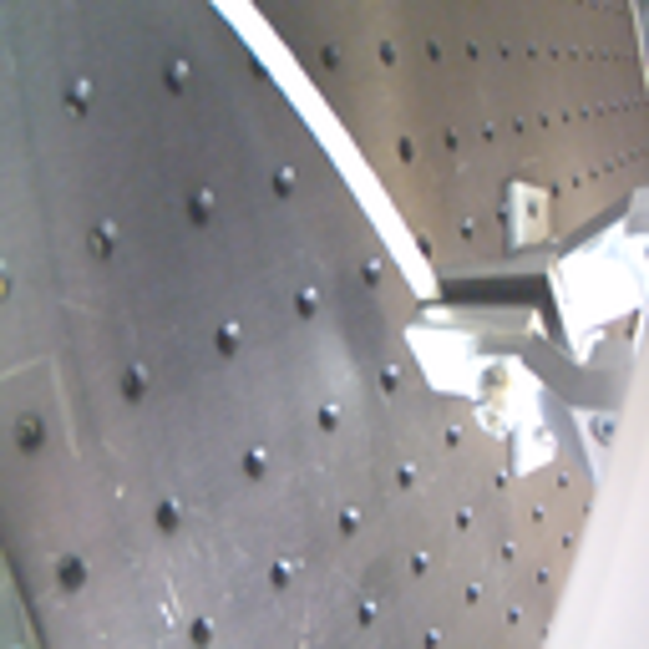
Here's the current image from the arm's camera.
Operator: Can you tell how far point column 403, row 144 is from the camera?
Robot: Around 162 millimetres.
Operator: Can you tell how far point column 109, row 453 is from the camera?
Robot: Around 108 millimetres.
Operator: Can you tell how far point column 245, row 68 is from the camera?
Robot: Around 129 millimetres.
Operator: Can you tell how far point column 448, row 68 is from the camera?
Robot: Around 177 millimetres.
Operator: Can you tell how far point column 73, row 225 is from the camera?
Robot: Around 104 millimetres.
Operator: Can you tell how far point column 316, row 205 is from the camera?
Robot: Around 141 millimetres.
